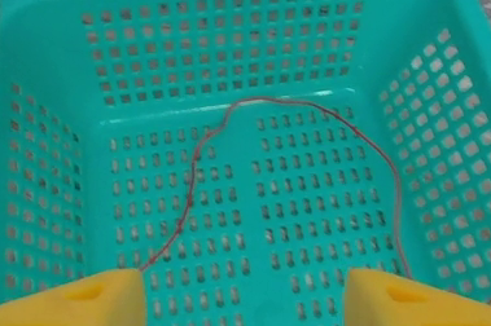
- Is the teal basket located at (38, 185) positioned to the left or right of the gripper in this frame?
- left
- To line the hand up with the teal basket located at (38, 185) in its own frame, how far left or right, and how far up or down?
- 10.4 cm to the left, then 7.5 cm down
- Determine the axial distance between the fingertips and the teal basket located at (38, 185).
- 14.4 cm
